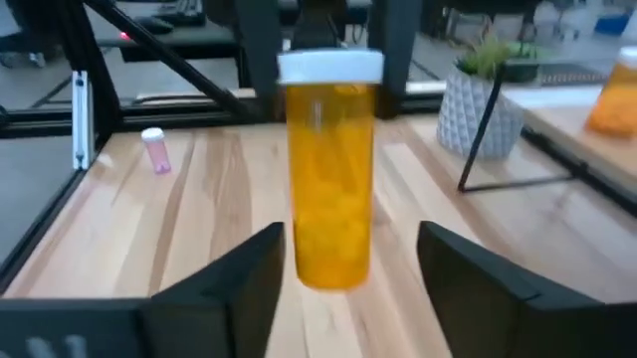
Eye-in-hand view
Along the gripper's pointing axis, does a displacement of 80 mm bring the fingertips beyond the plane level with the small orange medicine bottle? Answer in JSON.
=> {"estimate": false}
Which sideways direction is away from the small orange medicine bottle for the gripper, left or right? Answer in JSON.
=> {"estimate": "left"}
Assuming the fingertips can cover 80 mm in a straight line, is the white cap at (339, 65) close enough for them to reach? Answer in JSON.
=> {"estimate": true}
